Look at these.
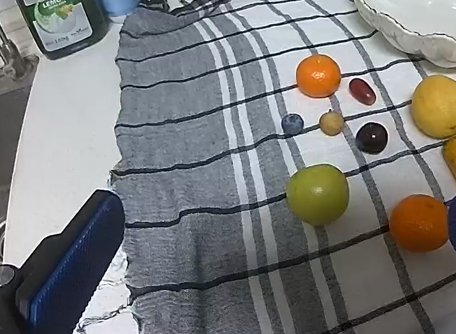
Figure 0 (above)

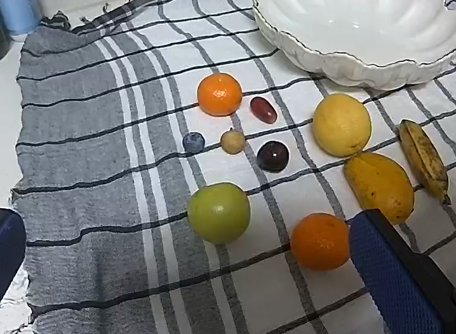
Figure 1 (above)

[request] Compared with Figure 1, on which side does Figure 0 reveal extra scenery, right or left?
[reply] left
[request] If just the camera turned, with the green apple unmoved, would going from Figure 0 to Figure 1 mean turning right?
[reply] yes
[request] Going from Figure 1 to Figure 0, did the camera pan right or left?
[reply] left
